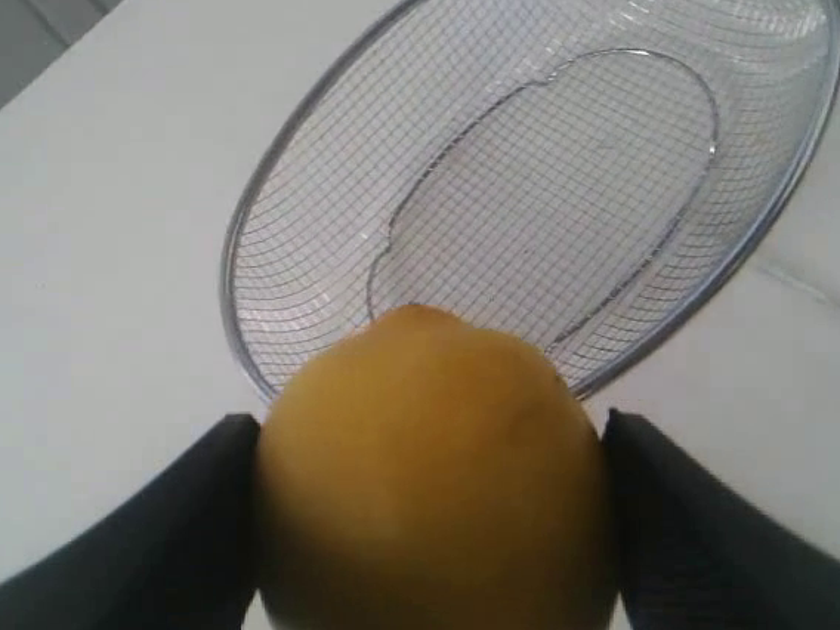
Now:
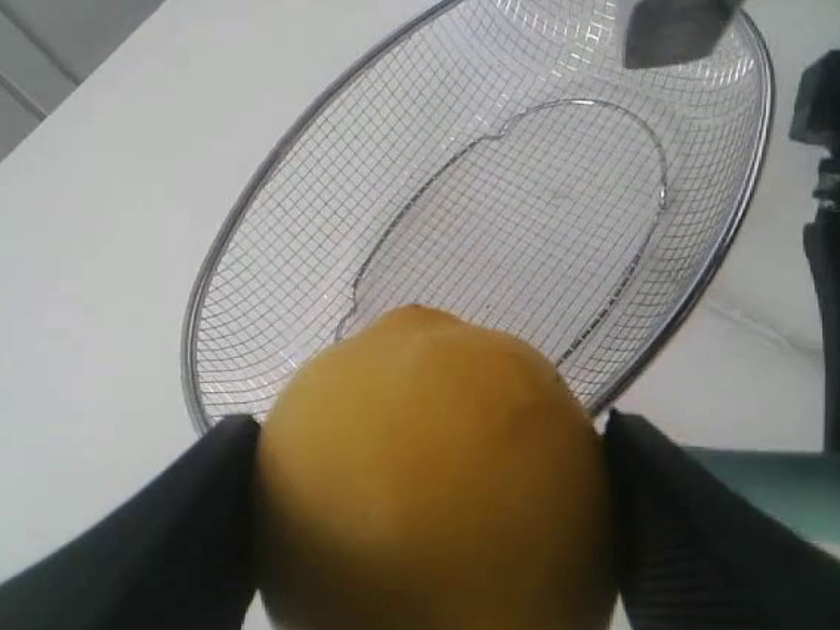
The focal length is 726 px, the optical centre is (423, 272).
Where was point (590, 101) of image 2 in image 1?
[645, 51]
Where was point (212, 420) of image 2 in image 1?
[250, 344]
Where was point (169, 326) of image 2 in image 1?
[201, 254]
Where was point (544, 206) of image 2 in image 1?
[589, 155]
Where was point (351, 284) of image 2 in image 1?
[387, 223]
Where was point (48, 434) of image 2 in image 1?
[77, 352]
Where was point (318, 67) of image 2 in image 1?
[361, 2]
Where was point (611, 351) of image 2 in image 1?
[652, 300]
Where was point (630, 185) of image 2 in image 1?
[680, 139]
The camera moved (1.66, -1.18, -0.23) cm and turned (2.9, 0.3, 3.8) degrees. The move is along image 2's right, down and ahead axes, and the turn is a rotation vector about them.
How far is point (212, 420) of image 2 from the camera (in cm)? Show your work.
Match in image 1: (250, 344)
Lens distortion: small
Corrected for the turn = (250, 344) rotated by (-2.9, -0.3, -3.8) degrees = (251, 393)
Shift in x = 251 − 212 = 39 px
Pixels from centre = 251 − 423 = -172 px
Depth = (focal length × move right − pixels from centre × move ahead) ÷ shift = (726 × 1.66 − (-172) × (-0.23)) ÷ 39 = (1205.16 − 39.56) ÷ 39 = 1165.6 ÷ 39 = 29.9 cm
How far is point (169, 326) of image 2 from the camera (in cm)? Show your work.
Match in image 1: (201, 254)
Lens distortion: small
Corrected for the turn = (201, 254) rotated by (-2.9, -0.3, -3.8) degrees = (197, 306)
Shift in x = 197 − 169 = 28 px
Pixels from centre = 197 − 423 = -226 px
Depth = (focal length × move right − pixels from centre × move ahead) ÷ shift = (726 × 1.66 − (-226) × (-0.23)) ÷ 28 = (1205.16 − 51.98) ÷ 28 = 1153.18 ÷ 28 = 41.2 cm
